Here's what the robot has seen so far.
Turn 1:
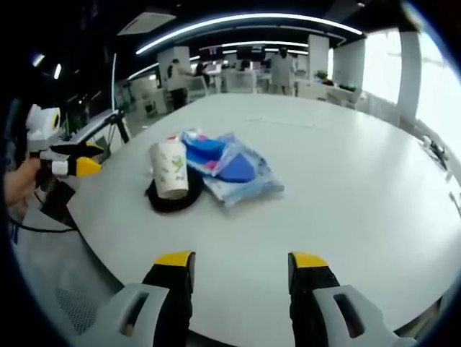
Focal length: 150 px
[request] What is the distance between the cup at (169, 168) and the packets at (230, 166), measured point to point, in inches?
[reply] 4.7 inches
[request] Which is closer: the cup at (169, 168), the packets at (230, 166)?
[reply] The cup
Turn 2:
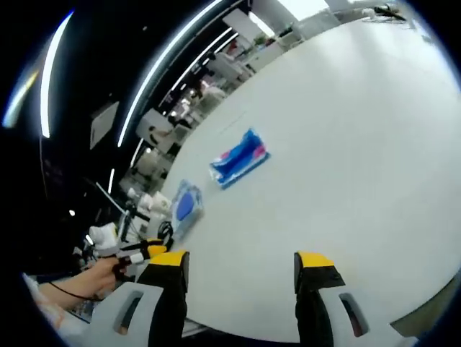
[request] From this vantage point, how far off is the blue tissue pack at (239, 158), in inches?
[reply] 12.3 inches
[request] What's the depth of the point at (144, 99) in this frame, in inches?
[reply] 146.3 inches
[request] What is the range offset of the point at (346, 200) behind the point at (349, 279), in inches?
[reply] 1.7 inches
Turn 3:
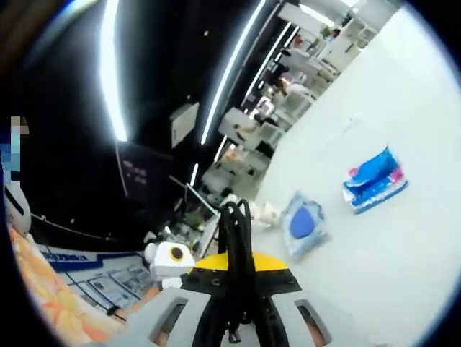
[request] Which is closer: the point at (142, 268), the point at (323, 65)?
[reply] The point at (323, 65)
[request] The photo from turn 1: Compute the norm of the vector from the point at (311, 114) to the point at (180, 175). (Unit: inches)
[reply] 24.1 inches
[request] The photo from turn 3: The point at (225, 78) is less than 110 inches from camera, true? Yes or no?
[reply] No
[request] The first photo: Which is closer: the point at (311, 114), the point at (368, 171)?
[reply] The point at (368, 171)
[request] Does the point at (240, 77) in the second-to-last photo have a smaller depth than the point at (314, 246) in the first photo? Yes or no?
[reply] No
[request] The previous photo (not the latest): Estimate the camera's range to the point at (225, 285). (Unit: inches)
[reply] 6.9 inches
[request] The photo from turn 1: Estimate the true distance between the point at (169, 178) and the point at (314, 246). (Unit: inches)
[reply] 9.0 inches
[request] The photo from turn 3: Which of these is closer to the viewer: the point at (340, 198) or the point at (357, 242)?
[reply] The point at (357, 242)
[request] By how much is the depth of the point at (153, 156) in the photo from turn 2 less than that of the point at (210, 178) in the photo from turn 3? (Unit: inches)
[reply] 39.8 inches
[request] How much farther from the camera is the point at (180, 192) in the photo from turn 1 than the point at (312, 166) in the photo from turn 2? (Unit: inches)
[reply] 1.8 inches
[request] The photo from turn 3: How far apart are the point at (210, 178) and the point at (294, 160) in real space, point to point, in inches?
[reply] 183.8 inches
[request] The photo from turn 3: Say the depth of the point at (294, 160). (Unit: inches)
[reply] 27.6 inches
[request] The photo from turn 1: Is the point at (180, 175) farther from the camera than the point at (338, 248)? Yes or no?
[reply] Yes
